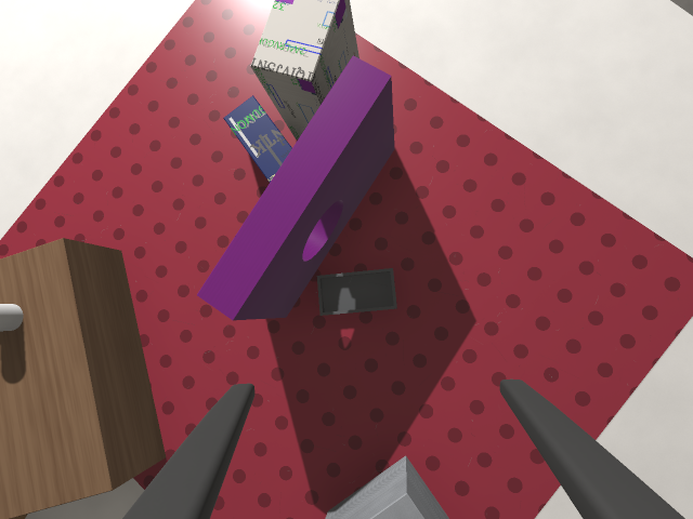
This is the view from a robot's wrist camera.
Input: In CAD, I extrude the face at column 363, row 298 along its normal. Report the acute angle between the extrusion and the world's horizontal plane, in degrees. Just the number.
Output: 90
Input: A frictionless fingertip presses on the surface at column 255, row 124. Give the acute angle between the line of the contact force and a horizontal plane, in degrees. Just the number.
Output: 90
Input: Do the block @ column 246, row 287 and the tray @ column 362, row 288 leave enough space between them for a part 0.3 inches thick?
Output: no
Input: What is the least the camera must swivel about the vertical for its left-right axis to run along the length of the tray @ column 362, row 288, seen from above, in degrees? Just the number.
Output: 5
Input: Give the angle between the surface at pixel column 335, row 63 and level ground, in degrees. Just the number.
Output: 90
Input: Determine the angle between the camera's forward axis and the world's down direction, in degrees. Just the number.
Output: 10
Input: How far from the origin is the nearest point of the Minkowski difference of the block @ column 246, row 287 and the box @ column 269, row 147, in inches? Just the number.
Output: 0.7
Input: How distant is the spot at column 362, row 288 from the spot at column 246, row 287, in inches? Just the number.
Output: 5.3
